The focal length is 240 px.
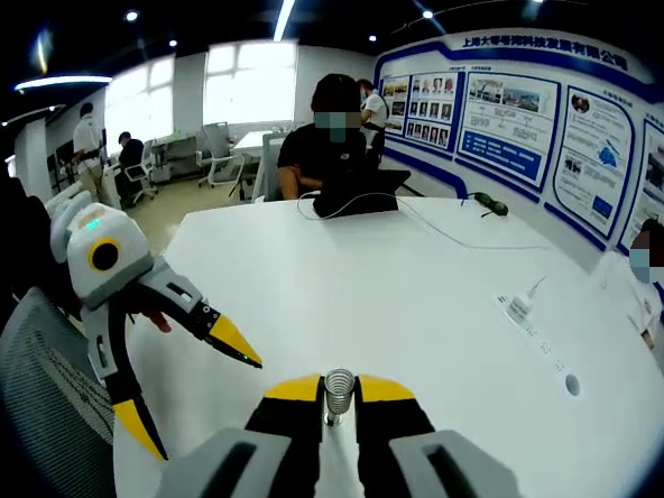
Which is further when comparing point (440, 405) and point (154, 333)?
point (154, 333)

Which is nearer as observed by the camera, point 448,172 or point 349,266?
point 349,266

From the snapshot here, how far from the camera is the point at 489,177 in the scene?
194.6 cm

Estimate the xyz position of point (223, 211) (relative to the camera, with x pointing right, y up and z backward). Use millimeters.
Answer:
(-279, 100, -559)

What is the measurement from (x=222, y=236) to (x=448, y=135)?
288.4 cm

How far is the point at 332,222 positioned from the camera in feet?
1.74

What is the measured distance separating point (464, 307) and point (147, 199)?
4238mm

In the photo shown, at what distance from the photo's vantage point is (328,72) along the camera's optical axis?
3550 millimetres

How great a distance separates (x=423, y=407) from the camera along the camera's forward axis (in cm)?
18.6

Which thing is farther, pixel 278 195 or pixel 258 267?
pixel 278 195

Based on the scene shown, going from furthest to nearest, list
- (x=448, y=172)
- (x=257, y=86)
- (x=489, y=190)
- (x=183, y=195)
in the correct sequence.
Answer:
(x=257, y=86)
(x=183, y=195)
(x=448, y=172)
(x=489, y=190)

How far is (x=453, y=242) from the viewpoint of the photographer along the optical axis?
1.614 ft

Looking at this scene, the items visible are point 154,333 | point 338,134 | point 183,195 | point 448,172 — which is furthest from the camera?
point 183,195

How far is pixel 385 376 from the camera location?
0.723 ft

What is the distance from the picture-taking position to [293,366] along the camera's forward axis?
0.746 feet

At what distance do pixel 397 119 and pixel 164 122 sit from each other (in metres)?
4.20

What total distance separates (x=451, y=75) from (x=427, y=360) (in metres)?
3.19

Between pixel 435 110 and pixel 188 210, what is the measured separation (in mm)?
3325

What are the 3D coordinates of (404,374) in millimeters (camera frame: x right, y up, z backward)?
(79, -136, -223)

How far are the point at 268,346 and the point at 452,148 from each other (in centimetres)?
292.7

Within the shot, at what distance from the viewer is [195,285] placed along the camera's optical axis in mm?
322

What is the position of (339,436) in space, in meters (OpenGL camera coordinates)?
(0.005, -0.168, -0.162)

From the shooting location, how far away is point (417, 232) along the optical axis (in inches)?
20.29
